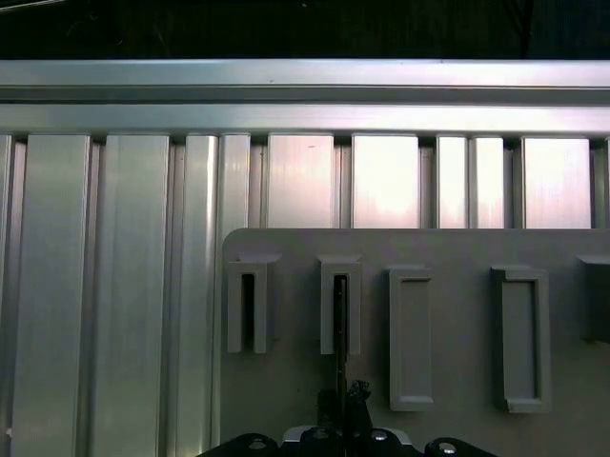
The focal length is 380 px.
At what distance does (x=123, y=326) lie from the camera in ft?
0.57

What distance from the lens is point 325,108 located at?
0.18m

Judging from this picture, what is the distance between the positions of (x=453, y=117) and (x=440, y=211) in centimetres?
4.5

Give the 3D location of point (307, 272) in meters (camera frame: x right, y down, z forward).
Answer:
(0.002, 0.017, 0.168)

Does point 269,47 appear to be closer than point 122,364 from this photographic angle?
No

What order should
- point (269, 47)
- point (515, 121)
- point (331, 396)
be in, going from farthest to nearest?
point (269, 47)
point (515, 121)
point (331, 396)

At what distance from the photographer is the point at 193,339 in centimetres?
17.4

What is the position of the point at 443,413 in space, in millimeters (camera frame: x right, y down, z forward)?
(62, 79, 165)

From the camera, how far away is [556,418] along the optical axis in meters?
0.16

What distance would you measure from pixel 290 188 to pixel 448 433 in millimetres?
129

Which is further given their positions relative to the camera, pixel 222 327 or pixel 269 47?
pixel 269 47

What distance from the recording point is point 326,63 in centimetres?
17.7

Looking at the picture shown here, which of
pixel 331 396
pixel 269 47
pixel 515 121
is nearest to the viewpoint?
pixel 331 396

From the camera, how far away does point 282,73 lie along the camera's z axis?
0.581 feet

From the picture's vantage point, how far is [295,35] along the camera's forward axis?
1005 millimetres

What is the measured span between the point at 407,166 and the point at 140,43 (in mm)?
1088

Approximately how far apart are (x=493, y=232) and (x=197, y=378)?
149 millimetres

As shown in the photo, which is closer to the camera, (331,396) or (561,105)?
(331,396)

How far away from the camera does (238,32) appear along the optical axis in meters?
1.01

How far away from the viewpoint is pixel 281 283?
169mm

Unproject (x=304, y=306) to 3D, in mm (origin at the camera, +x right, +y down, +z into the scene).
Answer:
(0, 32, 168)

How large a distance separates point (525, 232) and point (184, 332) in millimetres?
161

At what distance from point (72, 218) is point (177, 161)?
0.184 feet
